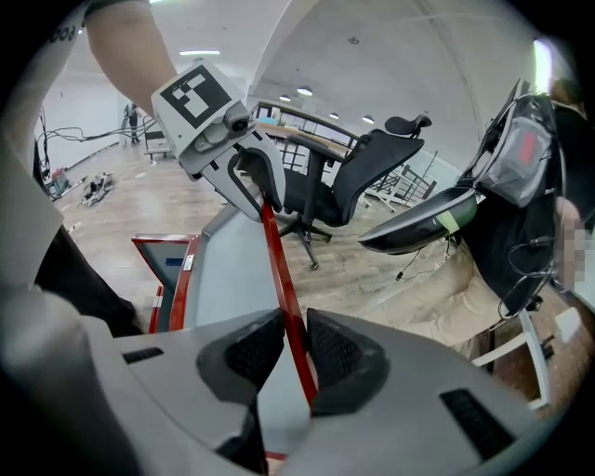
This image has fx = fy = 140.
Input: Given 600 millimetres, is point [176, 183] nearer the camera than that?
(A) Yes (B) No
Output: (B)
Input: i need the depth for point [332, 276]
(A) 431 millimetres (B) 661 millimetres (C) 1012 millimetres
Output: (C)
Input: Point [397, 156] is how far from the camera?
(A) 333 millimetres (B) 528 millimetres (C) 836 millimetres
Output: (B)
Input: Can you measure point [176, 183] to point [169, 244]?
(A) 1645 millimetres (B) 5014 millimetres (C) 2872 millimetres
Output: (A)
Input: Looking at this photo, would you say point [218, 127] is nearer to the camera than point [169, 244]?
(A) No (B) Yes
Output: (B)
